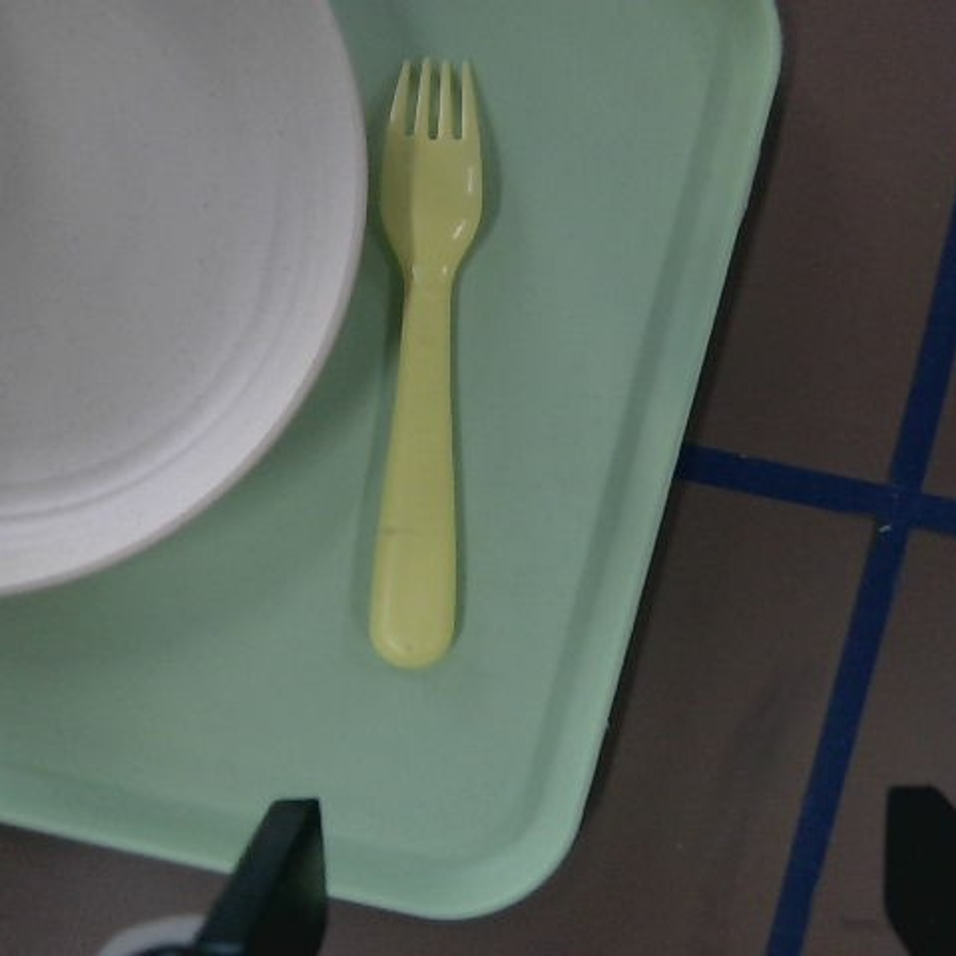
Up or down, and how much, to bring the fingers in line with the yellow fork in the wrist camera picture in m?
up 0.125 meters
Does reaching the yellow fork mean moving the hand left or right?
left
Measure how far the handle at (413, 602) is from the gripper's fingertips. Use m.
roughly 0.091 meters
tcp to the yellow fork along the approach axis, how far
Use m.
roughly 0.087 meters
